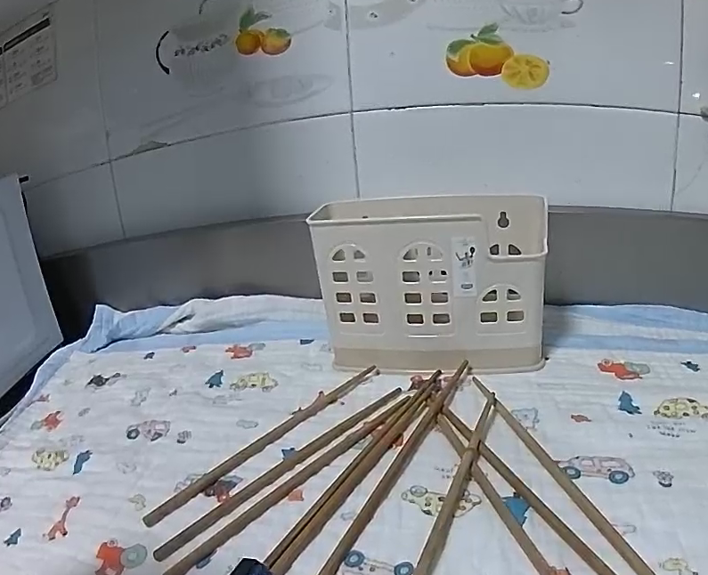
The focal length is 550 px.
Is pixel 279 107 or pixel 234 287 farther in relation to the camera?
pixel 234 287

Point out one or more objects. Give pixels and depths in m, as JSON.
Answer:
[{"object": "holder", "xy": [429, 295], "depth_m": 0.447}]

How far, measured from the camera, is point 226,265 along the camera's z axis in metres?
0.635

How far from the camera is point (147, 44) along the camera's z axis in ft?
1.932

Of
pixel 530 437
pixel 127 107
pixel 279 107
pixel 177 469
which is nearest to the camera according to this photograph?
pixel 530 437

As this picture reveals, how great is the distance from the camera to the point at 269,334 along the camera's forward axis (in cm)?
59.5

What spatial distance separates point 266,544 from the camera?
1.045ft

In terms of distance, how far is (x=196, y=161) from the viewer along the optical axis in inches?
24.85

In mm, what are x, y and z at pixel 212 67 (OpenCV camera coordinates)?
(-172, -255, 582)

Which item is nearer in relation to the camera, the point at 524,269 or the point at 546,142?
the point at 524,269

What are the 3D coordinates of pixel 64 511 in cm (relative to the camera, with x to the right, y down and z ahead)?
(-24.6, 15.9, 37.5)

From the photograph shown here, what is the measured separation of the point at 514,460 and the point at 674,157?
14.19 inches

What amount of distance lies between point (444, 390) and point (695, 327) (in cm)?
28.6

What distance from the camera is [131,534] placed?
343mm

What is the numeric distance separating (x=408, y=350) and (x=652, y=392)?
21.2 cm

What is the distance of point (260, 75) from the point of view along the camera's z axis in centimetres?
57.3

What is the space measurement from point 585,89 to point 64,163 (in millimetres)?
652

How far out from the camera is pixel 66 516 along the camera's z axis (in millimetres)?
370
